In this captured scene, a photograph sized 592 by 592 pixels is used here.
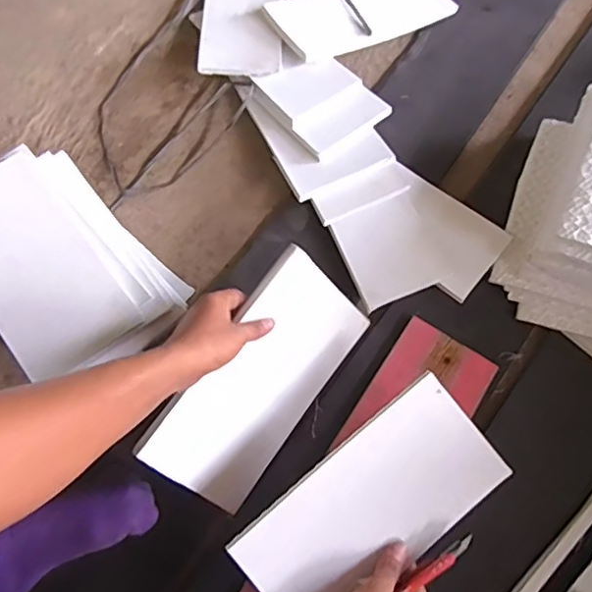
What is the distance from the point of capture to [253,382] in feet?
2.150

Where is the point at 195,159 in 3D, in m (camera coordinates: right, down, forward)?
(-0.142, -0.194, 0.815)

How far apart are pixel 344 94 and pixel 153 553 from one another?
2.046 ft

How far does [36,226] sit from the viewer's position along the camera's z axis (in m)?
0.692

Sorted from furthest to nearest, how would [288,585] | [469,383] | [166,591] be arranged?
1. [469,383]
2. [166,591]
3. [288,585]

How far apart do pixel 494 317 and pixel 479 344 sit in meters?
0.041

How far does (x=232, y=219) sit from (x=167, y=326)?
18.8cm

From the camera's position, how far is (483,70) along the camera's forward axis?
34.32 inches

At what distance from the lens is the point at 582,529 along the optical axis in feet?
2.226

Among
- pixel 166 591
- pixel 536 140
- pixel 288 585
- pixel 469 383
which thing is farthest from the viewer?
pixel 536 140

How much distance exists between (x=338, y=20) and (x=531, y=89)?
314 mm

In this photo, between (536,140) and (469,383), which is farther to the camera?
(536,140)

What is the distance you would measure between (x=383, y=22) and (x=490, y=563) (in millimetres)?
750

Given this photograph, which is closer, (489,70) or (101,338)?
(101,338)

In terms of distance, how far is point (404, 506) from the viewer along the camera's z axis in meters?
0.598

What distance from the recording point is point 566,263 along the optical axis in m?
0.669

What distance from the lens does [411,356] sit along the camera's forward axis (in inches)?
28.95

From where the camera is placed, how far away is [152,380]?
1.712ft

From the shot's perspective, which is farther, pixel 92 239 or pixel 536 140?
pixel 536 140

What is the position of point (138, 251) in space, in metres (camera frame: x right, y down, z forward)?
(-0.197, -0.056, 0.725)

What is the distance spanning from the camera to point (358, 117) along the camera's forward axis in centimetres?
77.1

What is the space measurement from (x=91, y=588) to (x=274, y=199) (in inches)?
20.23

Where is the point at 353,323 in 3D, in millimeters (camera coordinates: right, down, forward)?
(72, 34, 720)
